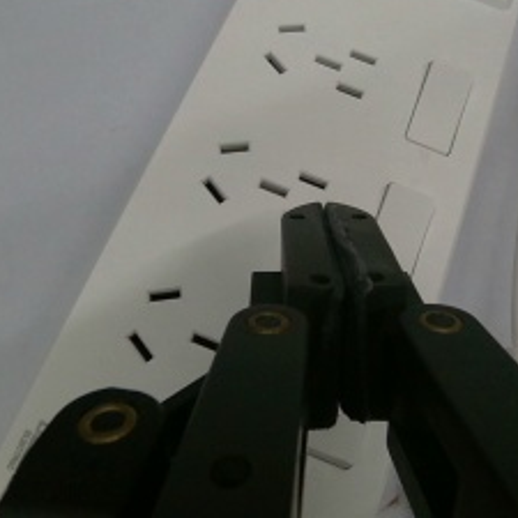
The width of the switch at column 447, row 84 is 0.014 m.
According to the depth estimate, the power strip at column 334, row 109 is 0.144 m from the camera.
